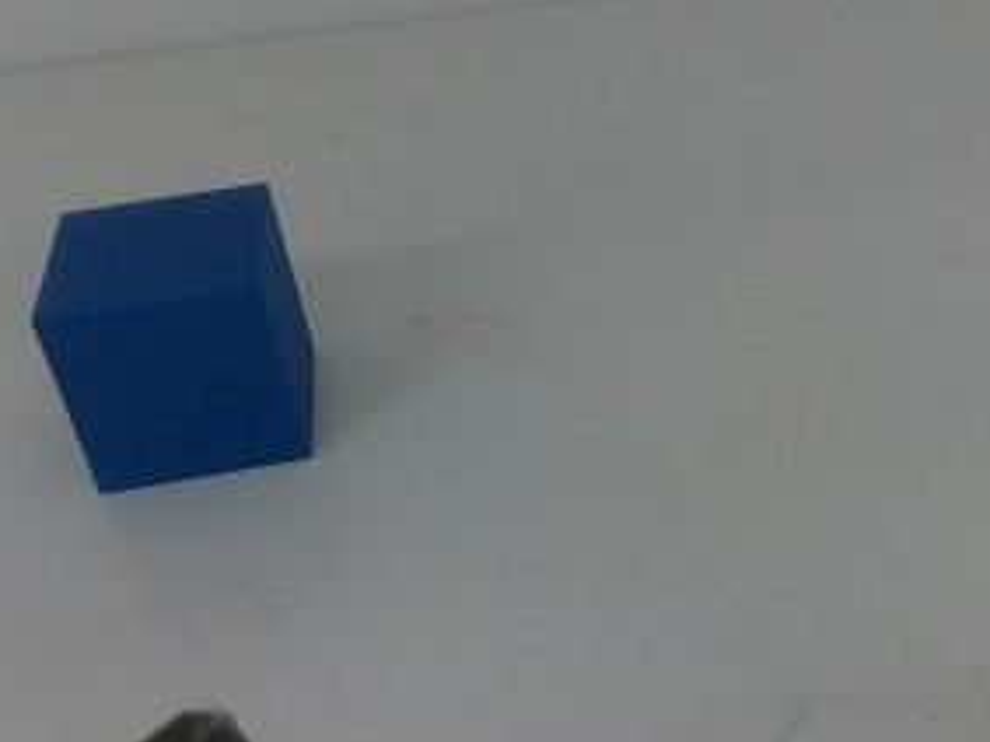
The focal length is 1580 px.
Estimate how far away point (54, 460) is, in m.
0.40
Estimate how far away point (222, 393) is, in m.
0.37
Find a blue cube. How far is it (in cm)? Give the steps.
Position in the image: (176, 334)
Opposite edges: (149, 202), (198, 477)
Span in pixels = sqrt((198 - 149)^2 + (477 - 202)^2) = 279 px
True span: about 6.9 cm
Distance from the camera = focal length * true span / span in pixels = 1580 * 6.9 / 279 = 39.1 cm
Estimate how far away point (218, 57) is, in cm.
61.0
